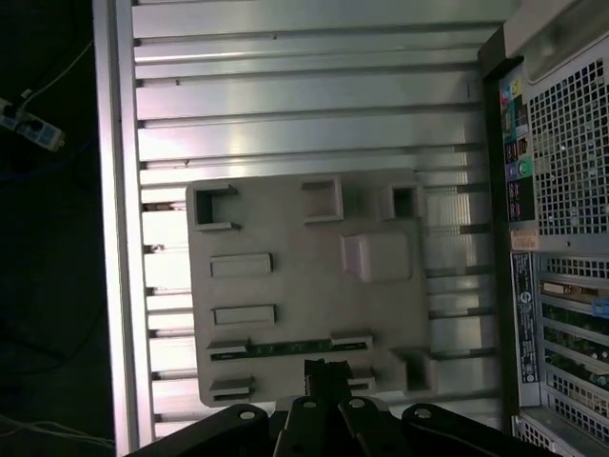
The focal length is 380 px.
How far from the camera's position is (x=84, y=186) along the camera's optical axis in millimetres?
1164

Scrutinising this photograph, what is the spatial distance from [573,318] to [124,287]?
1.271 feet

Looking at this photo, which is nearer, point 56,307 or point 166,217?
point 166,217

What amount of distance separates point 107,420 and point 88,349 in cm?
22.7

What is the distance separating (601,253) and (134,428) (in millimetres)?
406

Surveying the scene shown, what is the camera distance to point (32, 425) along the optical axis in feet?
3.79

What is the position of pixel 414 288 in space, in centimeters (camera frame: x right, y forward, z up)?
(10.3, 35.2, -5.1)

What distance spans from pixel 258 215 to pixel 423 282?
0.547 feet

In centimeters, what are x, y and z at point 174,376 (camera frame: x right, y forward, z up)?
(-12.3, 35.3, -13.5)

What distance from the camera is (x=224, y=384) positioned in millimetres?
334

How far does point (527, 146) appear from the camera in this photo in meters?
0.31

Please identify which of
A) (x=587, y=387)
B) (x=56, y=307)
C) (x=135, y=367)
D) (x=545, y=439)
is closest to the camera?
(x=587, y=387)

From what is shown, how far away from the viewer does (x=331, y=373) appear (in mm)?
151

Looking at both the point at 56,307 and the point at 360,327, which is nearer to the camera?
the point at 360,327

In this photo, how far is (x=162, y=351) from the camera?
0.35 m

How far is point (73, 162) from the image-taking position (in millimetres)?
1165

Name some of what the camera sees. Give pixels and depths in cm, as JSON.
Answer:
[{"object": "grey moulded holder tray", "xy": [284, 219], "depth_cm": 34.8}]

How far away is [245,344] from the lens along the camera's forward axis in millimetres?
332
